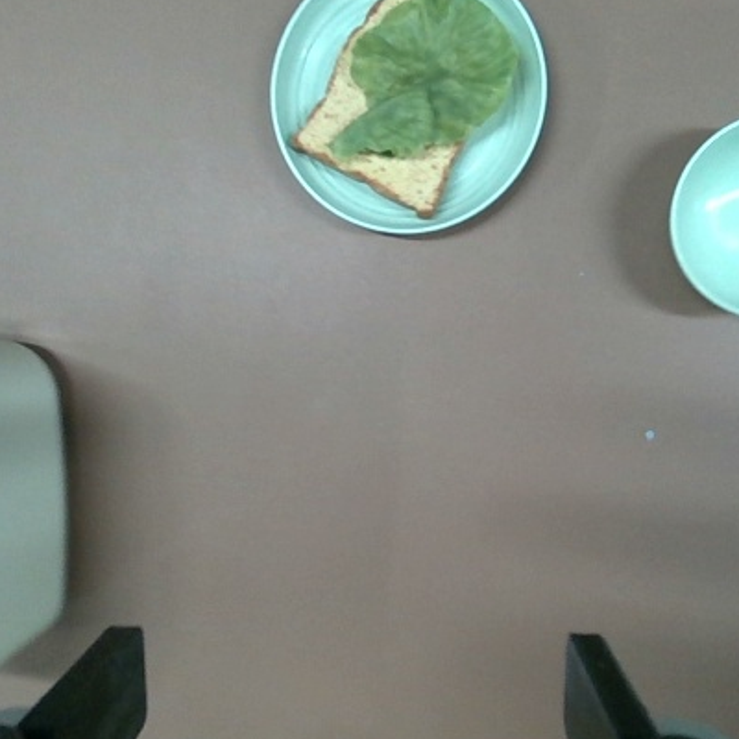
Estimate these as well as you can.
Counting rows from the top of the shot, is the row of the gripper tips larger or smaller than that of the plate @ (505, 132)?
Larger

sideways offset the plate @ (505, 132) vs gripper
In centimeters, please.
8.5 centimeters right

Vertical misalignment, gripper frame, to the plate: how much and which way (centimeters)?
22.6 centimeters up

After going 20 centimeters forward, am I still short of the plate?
Yep

